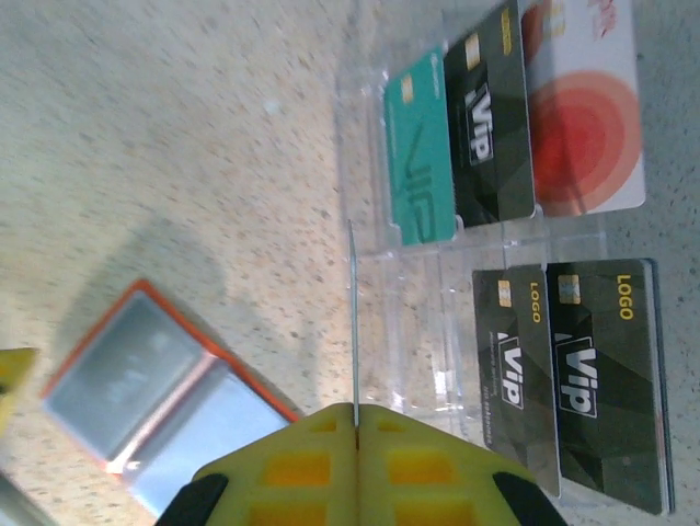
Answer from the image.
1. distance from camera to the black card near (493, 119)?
174 mm
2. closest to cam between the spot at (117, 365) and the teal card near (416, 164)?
The teal card near (416, 164)
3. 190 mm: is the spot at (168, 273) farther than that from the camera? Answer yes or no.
Yes
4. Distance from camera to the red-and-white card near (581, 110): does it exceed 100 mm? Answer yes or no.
Yes
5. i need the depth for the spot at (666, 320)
248 mm
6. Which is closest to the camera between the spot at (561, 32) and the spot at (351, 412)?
The spot at (351, 412)
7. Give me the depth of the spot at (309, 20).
259 mm
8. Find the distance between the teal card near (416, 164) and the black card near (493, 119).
42 mm
